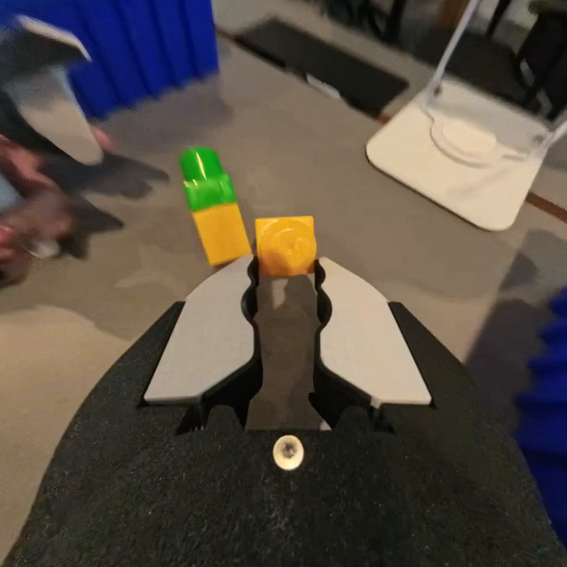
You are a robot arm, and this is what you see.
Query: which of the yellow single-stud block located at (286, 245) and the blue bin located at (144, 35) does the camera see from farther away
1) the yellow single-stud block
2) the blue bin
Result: 2
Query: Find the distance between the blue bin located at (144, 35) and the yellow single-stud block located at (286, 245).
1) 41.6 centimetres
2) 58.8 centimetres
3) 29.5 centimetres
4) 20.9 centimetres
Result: 3
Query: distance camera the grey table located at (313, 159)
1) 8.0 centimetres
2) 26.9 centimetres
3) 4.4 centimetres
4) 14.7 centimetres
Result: 2
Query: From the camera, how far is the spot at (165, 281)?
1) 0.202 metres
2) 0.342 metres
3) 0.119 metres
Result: 1
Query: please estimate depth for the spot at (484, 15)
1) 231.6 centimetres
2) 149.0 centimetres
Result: 1
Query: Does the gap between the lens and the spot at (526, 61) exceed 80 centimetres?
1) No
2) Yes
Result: 2
